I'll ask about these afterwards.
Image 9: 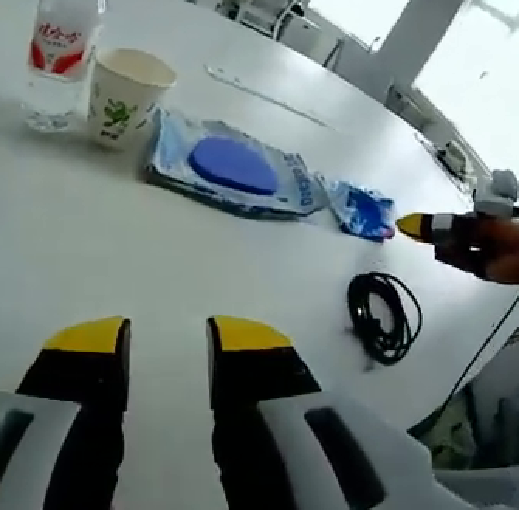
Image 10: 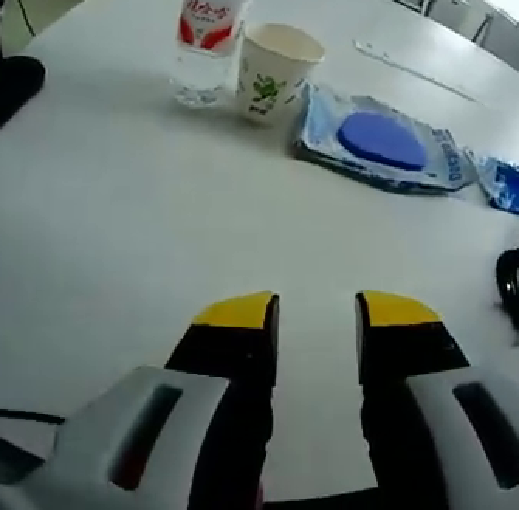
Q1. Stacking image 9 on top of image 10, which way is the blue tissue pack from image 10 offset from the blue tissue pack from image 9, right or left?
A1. right

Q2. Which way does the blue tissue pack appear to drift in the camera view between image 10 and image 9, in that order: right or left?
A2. left

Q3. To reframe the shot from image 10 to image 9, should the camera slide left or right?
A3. right

